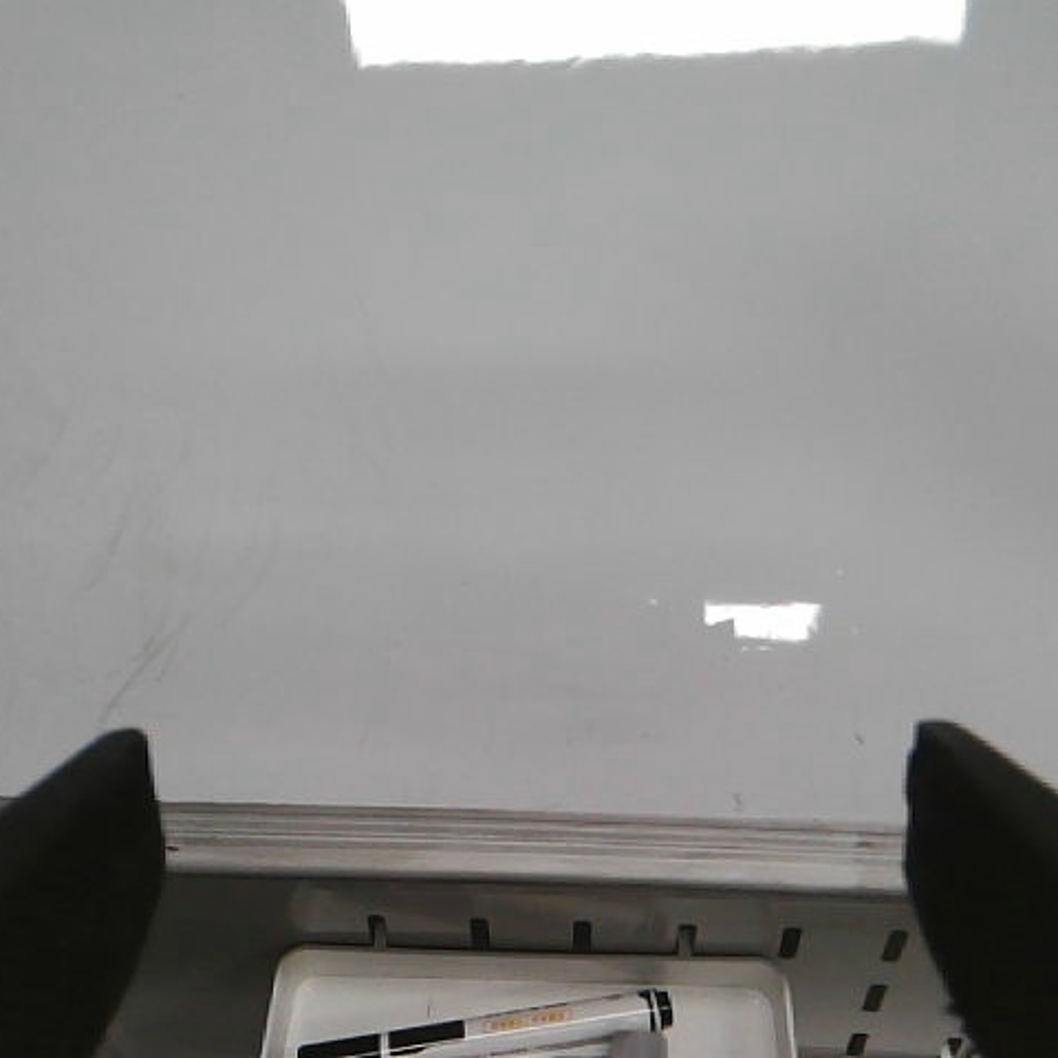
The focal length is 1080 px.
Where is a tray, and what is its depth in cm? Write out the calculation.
Pixel: (322, 979)
Edges: (270, 1002), (792, 1002)
Size in pixels = 792 - 270 = 522 px
Physical size: about 19.9 cm
Depth = focal length * physical size / size in pixels = 1080 * 19.9 / 522 = 41.2 cm
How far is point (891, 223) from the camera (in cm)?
30.1
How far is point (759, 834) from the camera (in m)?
0.31
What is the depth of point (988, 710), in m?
0.30
